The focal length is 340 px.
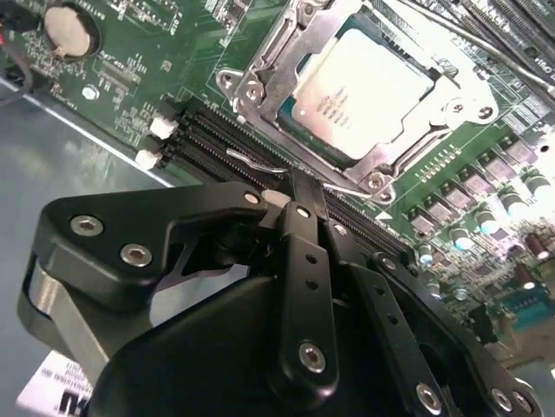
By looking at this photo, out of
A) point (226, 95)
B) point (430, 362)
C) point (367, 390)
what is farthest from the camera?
point (226, 95)

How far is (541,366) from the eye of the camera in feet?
0.587

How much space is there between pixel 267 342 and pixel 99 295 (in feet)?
0.113

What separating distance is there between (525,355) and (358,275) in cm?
15.9

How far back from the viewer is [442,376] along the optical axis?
91 millimetres

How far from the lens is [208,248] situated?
10.7 centimetres

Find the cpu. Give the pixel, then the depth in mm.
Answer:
(362, 95), 138 mm

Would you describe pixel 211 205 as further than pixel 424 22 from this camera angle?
No

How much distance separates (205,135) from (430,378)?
0.137 meters

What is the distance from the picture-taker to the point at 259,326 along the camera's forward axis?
73mm

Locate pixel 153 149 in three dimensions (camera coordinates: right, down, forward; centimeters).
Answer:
(-5.8, -2.7, 16.1)

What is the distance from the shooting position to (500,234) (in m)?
0.176

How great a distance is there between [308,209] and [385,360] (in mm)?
65

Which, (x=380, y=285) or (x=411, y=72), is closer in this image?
(x=380, y=285)

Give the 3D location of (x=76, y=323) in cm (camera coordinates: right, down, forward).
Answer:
(-3.9, 2.3, 6.6)

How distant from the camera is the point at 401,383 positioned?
0.215 ft

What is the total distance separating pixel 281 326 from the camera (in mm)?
67

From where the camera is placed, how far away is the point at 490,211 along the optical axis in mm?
168
